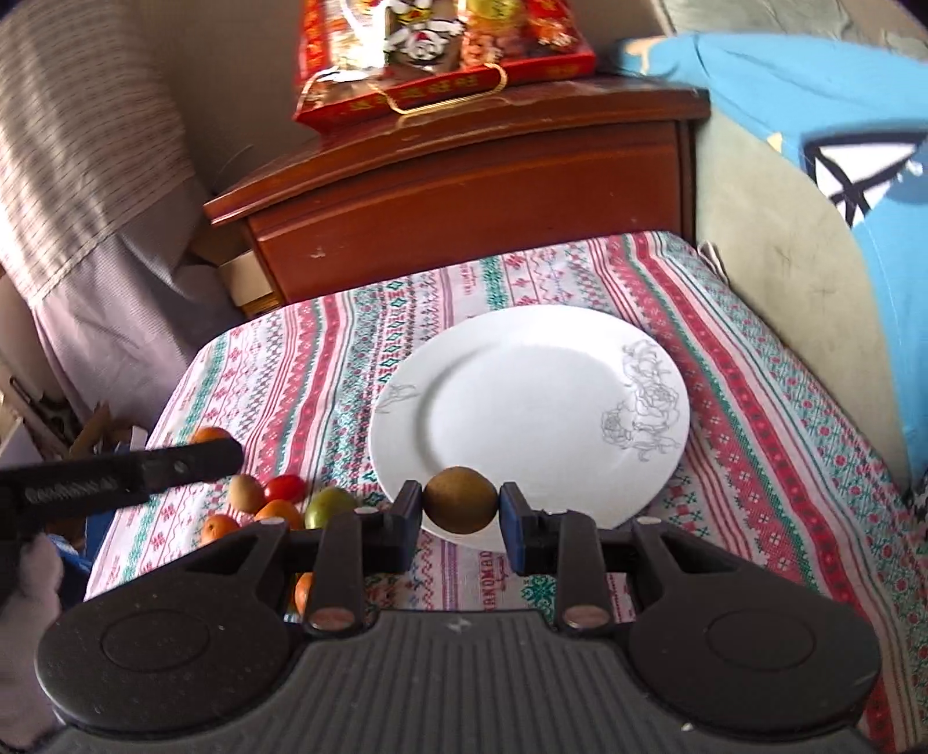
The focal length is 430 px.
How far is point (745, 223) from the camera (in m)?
0.29
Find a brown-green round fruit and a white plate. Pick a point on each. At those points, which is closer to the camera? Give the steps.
Brown-green round fruit: at (459, 498), depth ~ 13.6 cm
White plate: at (558, 401), depth ~ 27.7 cm
Compare the depths: 13.6 < 27.7
Answer: brown-green round fruit
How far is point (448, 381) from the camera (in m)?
0.31
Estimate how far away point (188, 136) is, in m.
0.61
